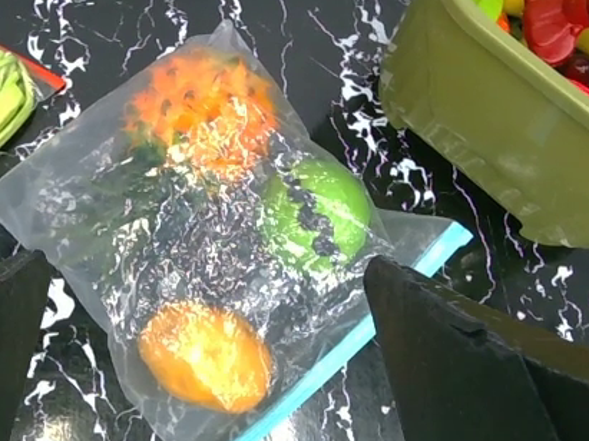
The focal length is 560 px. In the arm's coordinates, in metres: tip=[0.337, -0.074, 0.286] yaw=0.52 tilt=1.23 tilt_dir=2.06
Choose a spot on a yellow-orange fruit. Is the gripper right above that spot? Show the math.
Yellow-orange fruit: at (205, 355)
Spot straight below the gripper: (178, 347)
Gap right in the picture: about 0.018 m
Gap up in the picture: about -0.005 m
Picture right, in the arm's axes = (cos(yaw), sin(yaw)) = (cos(0.52), sin(0.52)) = (0.868, 0.497)
Picture up, in the arm's axes = (-sin(yaw), cos(yaw)) = (-0.497, 0.868)
Move = gap right * picture right + gap up * picture up = 0.018 * (0.868, 0.497) + (-0.005) * (-0.497, 0.868) = (0.018, 0.005) m
Target = tip + move = (0.337, -0.074) + (0.018, 0.005) = (0.355, -0.069) m
Distance to move = sqrt(0.018^2 + 0.005^2) = 0.019 m
Lined up (within 0.02 m)? 0.019 < 0.02, so yes
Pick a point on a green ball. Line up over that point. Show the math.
Green ball: at (315, 216)
Spot straight below the gripper: (178, 347)
Gap right in the picture: about 0.086 m
Gap up in the picture: about 0.082 m
Picture right, in the arm's axes = (cos(yaw), sin(yaw)) = (cos(0.52), sin(0.52)) = (0.868, 0.497)
Picture up, in the arm's axes = (-sin(yaw), cos(yaw)) = (-0.497, 0.868)
Move = gap right * picture right + gap up * picture up = 0.086 * (0.868, 0.497) + 0.082 * (-0.497, 0.868) = (0.034, 0.114) m
Target = tip + move = (0.337, -0.074) + (0.034, 0.114) = (0.371, 0.040) m
Distance to move = sqrt(0.034^2 + 0.114^2) = 0.119 m
Lined up before the move (within 0.02 m)? 0.119 >= 0.02, so no
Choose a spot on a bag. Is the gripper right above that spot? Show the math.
Bag: at (169, 234)
Spot straight below the gripper: (178, 347)
Gap right in the picture: about -0.008 m
Gap up in the picture: about 0.070 m
Picture right, in the arm's axes = (cos(yaw), sin(yaw)) = (cos(0.52), sin(0.52)) = (0.868, 0.497)
Picture up, in the arm's axes = (-sin(yaw), cos(yaw)) = (-0.497, 0.868)
Move = gap right * picture right + gap up * picture up = -0.008 * (0.868, 0.497) + 0.070 * (-0.497, 0.868) = (-0.042, 0.057) m
Target = tip + move = (0.337, -0.074) + (-0.042, 0.057) = (0.295, -0.017) m
Distance to move = sqrt((-0.042)^2 + 0.057^2) = 0.071 m
Lined up (within 0.02 m)? 0.071 >= 0.02, so no
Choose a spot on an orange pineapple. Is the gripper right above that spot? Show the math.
Orange pineapple: at (201, 112)
Spot straight below the gripper: (178, 347)
Gap right in the picture: about 0.009 m
Gap up in the picture: about 0.142 m
Picture right, in the arm's axes = (cos(yaw), sin(yaw)) = (cos(0.52), sin(0.52)) = (0.868, 0.497)
Picture up, in the arm's axes = (-sin(yaw), cos(yaw)) = (-0.497, 0.868)
Move = gap right * picture right + gap up * picture up = 0.009 * (0.868, 0.497) + 0.142 * (-0.497, 0.868) = (-0.063, 0.128) m
Target = tip + move = (0.337, -0.074) + (-0.063, 0.128) = (0.274, 0.054) m
Distance to move = sqrt((-0.063)^2 + 0.128^2) = 0.143 m
Lined up (within 0.02 m)? 0.143 >= 0.02, so no
